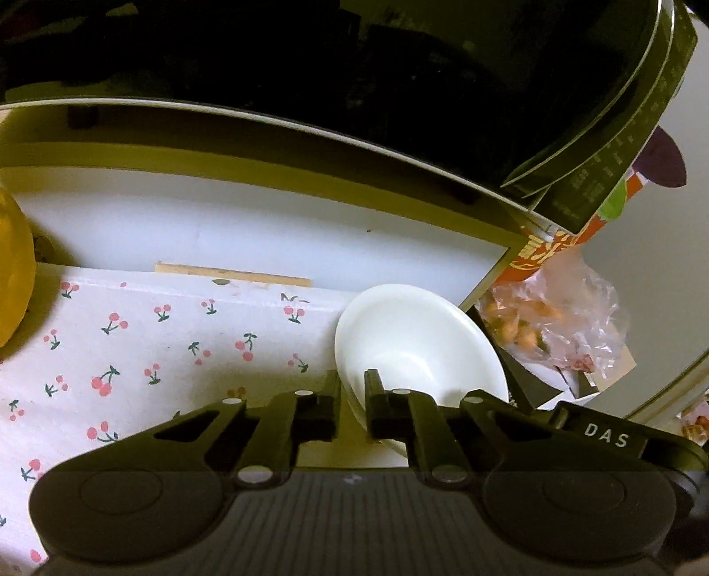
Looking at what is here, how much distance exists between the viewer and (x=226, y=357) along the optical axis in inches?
6.97

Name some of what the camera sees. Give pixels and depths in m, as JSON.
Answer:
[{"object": "microwave", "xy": [310, 67], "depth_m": 0.110}]

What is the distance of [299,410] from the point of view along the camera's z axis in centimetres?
9.9

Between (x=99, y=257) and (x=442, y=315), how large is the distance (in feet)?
0.810

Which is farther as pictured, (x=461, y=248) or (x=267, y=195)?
(x=461, y=248)

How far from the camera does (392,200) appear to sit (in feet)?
0.735

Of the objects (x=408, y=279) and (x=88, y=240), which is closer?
(x=88, y=240)

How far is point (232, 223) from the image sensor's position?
7.97 inches

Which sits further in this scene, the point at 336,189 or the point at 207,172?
the point at 336,189

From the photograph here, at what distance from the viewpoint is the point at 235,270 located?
224 mm

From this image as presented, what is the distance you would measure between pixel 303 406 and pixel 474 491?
62 mm

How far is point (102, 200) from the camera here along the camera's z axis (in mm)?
158

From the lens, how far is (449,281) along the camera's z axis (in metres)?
0.309

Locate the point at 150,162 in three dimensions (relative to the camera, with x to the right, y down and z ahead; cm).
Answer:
(-11.8, -8.2, 15.5)

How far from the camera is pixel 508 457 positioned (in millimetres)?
61

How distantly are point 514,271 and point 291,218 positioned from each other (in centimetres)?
39.6

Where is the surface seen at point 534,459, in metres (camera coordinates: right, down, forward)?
(0.040, 0.035, 0.058)

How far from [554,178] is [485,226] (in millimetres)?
94
